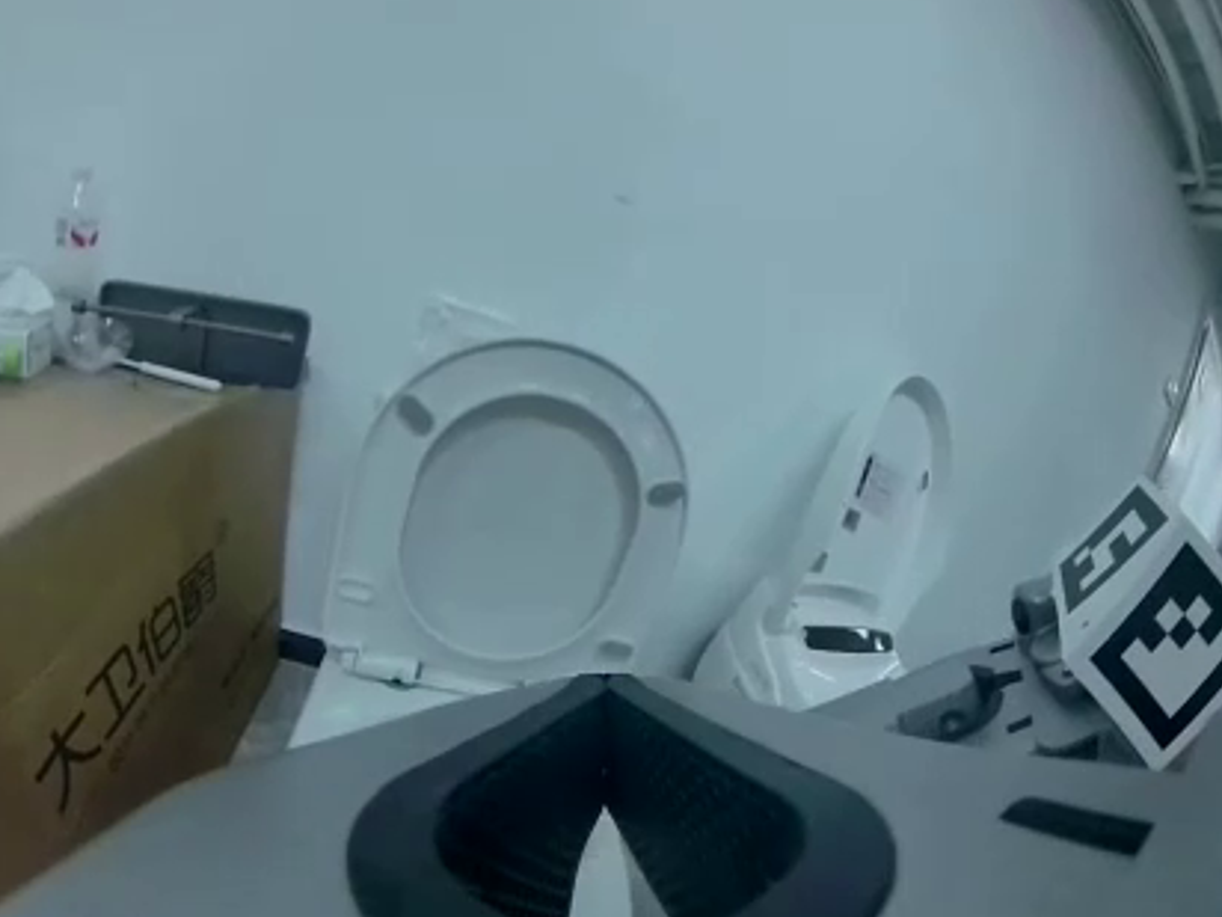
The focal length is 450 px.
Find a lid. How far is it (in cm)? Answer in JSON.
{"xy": [511, 538], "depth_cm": 47.2}
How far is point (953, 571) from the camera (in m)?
1.093
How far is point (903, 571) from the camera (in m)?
0.885
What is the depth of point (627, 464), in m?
0.469
